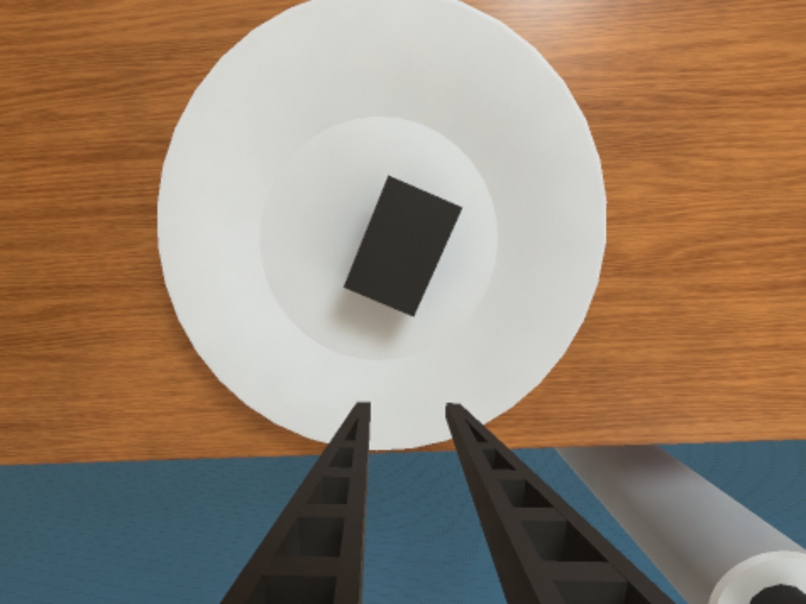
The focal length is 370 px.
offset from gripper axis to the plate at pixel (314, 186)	Left: 0.052 m, then up: 0.089 m.
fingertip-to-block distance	0.117 m.
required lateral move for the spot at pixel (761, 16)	Right.
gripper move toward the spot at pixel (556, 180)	Right: 0.095 m, then up: 0.090 m, then forward: 0.121 m.
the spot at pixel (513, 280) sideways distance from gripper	Right: 0.077 m.
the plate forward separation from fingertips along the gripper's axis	0.136 m.
